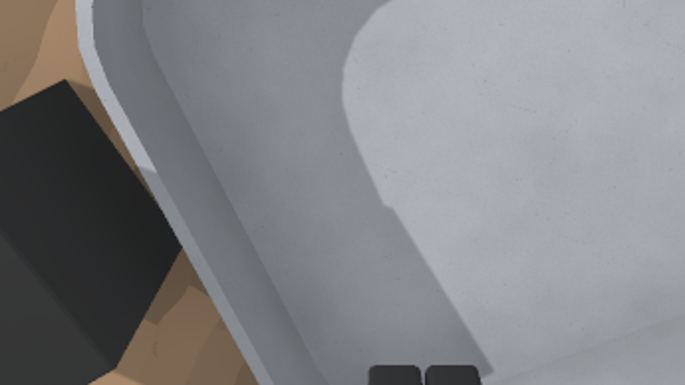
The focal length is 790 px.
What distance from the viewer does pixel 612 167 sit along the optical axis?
0.283 metres

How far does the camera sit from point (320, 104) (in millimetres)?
278

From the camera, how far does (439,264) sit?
0.969 feet

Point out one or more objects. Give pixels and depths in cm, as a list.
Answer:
- bin (548, 135): 28.0 cm

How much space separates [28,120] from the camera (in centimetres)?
23.9

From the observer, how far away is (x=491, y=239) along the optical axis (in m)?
0.292

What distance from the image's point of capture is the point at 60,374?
208mm

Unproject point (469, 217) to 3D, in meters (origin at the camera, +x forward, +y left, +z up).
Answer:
(0.290, -0.047, -0.009)

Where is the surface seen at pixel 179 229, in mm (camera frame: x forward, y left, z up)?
(235, 49, -11)

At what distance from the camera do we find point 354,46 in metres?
0.272

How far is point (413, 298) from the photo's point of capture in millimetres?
300
